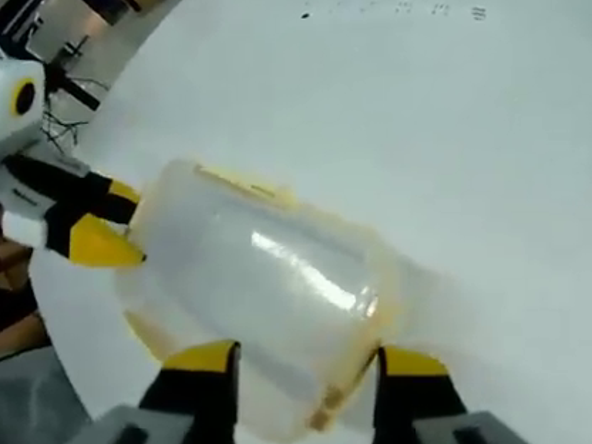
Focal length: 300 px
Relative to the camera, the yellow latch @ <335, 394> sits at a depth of 11 centimetres.
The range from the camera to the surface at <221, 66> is 34 centimetres.
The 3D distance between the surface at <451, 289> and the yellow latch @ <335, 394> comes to 10 centimetres.
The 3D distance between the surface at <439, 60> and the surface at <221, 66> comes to 27 centimetres.
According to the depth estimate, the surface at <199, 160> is 29 centimetres from the camera.
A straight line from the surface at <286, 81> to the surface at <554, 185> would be 26 centimetres long.
